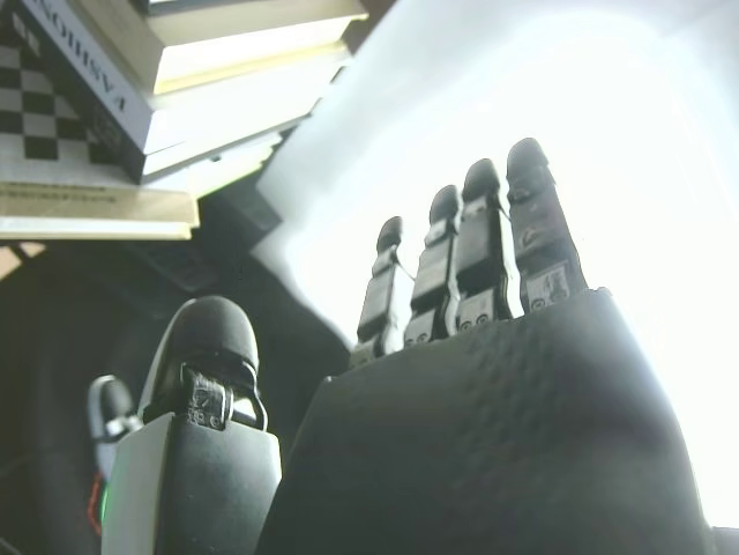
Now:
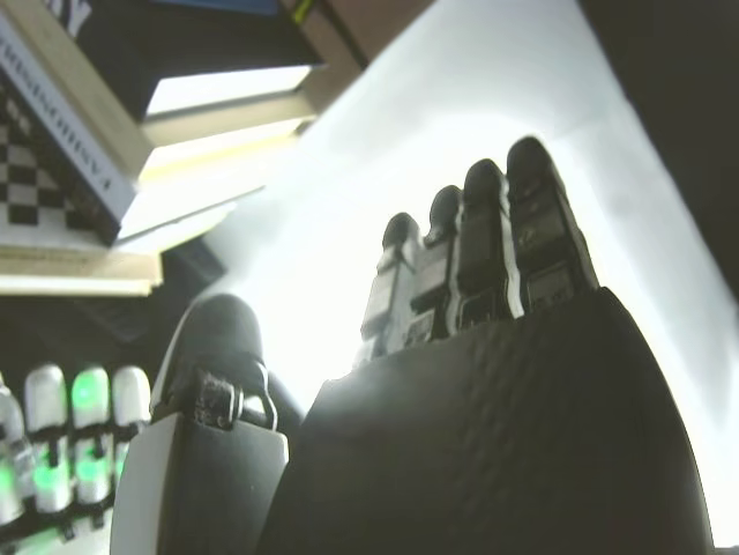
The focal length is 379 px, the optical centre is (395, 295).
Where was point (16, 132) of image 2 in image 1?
[28, 54]
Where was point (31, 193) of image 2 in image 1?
[49, 124]
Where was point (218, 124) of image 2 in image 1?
[245, 19]
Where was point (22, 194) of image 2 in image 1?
[39, 125]
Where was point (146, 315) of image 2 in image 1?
[206, 267]
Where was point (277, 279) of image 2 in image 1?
[332, 227]
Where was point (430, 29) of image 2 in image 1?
out of view
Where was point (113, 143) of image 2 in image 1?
[122, 49]
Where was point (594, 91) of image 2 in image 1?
out of view
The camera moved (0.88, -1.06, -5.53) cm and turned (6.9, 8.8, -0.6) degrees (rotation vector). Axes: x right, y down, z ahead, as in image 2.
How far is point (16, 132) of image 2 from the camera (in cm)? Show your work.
Match in image 1: (28, 54)
Lens distortion: too large to triangulate
Estimated depth ~ 26.2 cm
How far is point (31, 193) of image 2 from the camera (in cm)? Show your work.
Match in image 1: (49, 124)
Lens distortion: too large to triangulate
Estimated depth ~ 25.9 cm
